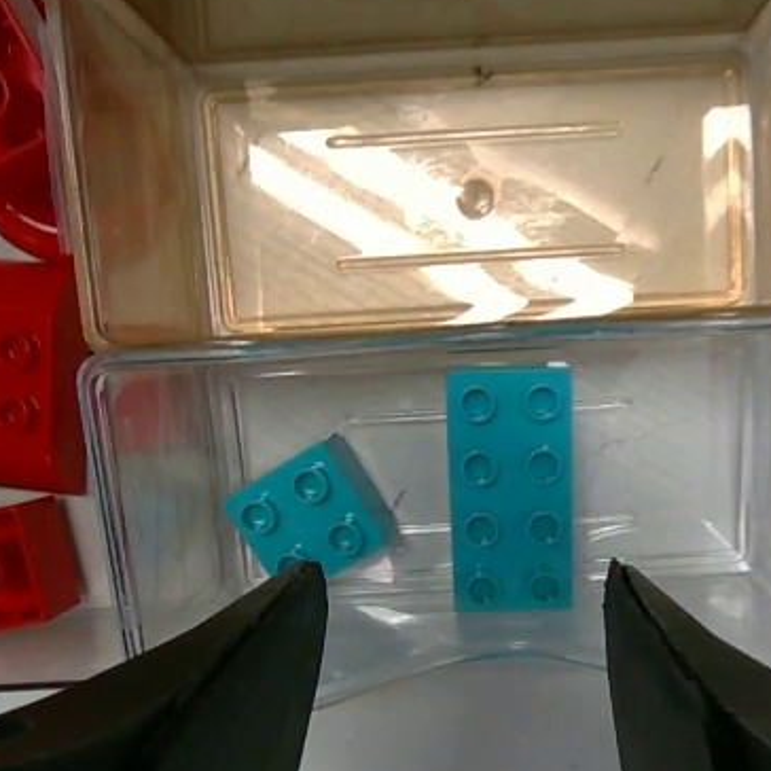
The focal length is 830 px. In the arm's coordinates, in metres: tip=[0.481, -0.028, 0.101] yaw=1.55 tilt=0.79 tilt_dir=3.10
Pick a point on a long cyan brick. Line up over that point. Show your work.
Long cyan brick: at (509, 488)
Going straight down, the gripper lands at: (470, 529)
Offset right in the picture: about 0.010 m
Offset up in the picture: about 0.010 m
Picture right, in the arm's axes = (cos(yaw), sin(yaw)) = (cos(1.55), sin(1.55)) = (0.021, 1.000)
Picture up, in the arm's axes = (-sin(yaw), cos(yaw)) = (-1.000, 0.021)
Move = offset right * picture right + offset up * picture up = 0.010 * (0.021, 1.000) + 0.010 * (-1.000, 0.021) = (-0.010, 0.010) m
Goal = tip + move = (0.481, -0.028) + (-0.010, 0.010) = (0.471, -0.018) m
Distance to move = sqrt((-0.010)^2 + 0.010^2) = 0.014 m
Lined up before moving (within 0.02 m)? 0.014 < 0.02, so yes
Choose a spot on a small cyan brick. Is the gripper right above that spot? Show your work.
Small cyan brick: at (310, 505)
Going straight down, the gripper lands at: (470, 529)
Offset right in the picture: about -0.041 m
Offset up in the picture: about 0.005 m
Picture right, in the arm's axes = (cos(yaw), sin(yaw)) = (cos(1.55), sin(1.55)) = (0.021, 1.000)
Picture up, in the arm's axes = (-sin(yaw), cos(yaw)) = (-1.000, 0.021)
Move = offset right * picture right + offset up * picture up = -0.041 * (0.021, 1.000) + 0.005 * (-1.000, 0.021) = (-0.006, -0.041) m
Goal = tip + move = (0.481, -0.028) + (-0.006, -0.041) = (0.475, -0.069) m
Distance to move = sqrt((-0.006)^2 + (-0.041)^2) = 0.041 m
Lined up (within 0.02 m)? 0.041 >= 0.02, so no
